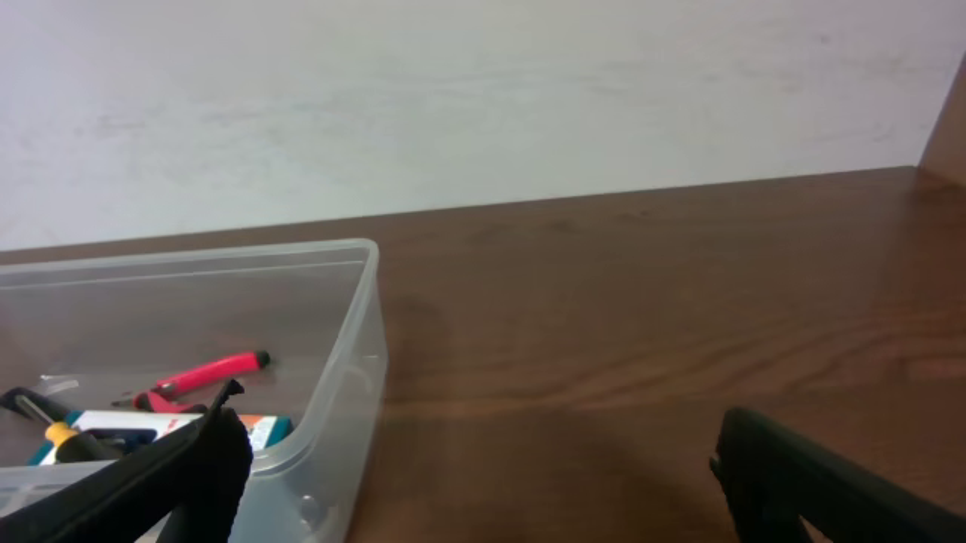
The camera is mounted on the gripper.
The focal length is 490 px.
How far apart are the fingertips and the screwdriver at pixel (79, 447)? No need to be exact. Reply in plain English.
The screwdriver at pixel (79, 447) is located 27 cm from the end effector's fingertips.
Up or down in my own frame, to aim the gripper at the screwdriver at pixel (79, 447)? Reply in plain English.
In gripper coordinates, pointing straight at the screwdriver at pixel (79, 447) requires the gripper to move down.
